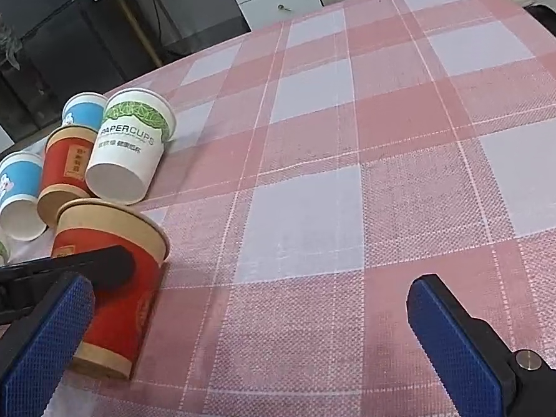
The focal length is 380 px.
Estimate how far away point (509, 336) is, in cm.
11.6
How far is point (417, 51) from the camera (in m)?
0.298
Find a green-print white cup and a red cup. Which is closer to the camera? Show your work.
Green-print white cup: at (140, 122), depth ≈ 31.3 cm
Red cup: at (88, 224), depth ≈ 19.0 cm
Depths: 19.0 < 31.3
Closer to the camera: red cup
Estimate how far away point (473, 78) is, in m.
0.239
